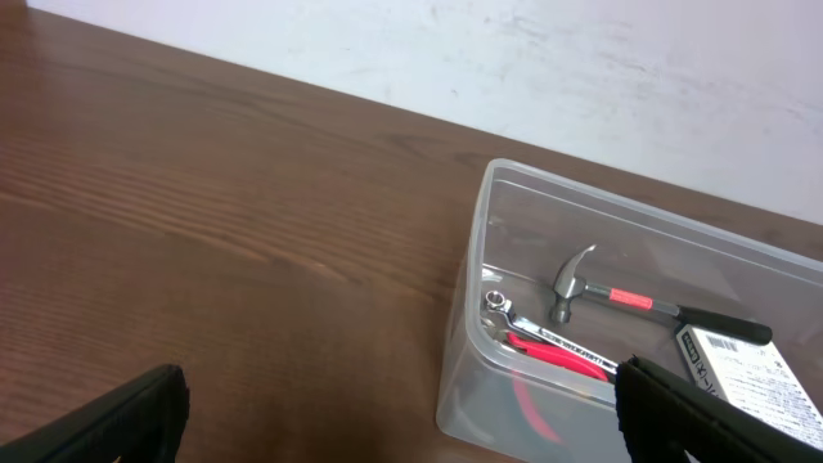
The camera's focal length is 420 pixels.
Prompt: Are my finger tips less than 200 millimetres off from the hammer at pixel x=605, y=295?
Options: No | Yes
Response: No

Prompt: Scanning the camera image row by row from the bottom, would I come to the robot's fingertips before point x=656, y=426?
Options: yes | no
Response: no

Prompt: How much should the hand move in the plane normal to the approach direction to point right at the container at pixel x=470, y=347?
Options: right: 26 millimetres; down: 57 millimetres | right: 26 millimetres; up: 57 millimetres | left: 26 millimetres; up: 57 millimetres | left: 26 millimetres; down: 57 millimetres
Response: right: 26 millimetres; down: 57 millimetres

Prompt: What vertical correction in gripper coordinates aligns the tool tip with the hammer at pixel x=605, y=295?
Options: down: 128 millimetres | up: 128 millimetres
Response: down: 128 millimetres

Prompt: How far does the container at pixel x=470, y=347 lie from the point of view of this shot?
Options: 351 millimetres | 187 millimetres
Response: 187 millimetres

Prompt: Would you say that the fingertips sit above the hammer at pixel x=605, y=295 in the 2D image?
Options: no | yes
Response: no

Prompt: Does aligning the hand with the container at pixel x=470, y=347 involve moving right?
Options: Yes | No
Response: Yes

